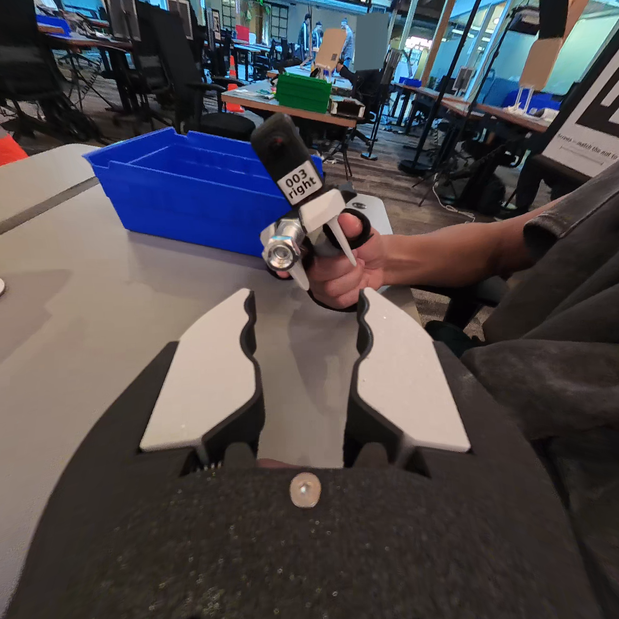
Need to know how much deeper the point at <576, 27> is than the point at <270, 207>. Approximately 324.0 centimeters.
Need to know how much deeper the blue plastic bin at <187, 197> is than the hex nut at <284, 238>. Approximately 19.8 centimeters.
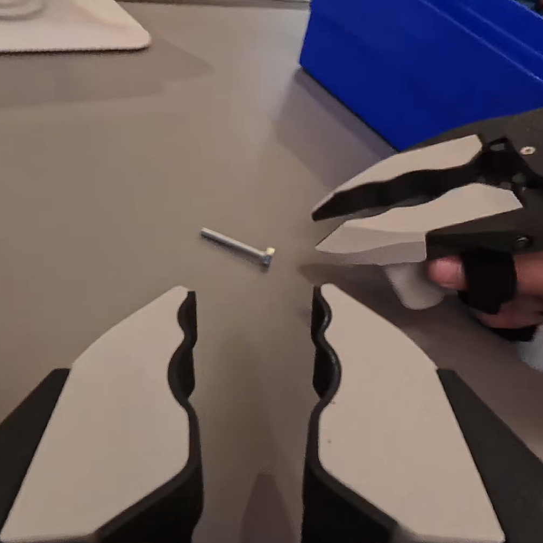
Need to know how much deeper the blue bin at <441, 47> is than the grey worktop at <22, 197>. Approximately 11.8 centimeters.
Need to know how much deeper the point at <284, 342> is than the point at <180, 420>. Approximately 14.7 centimeters.
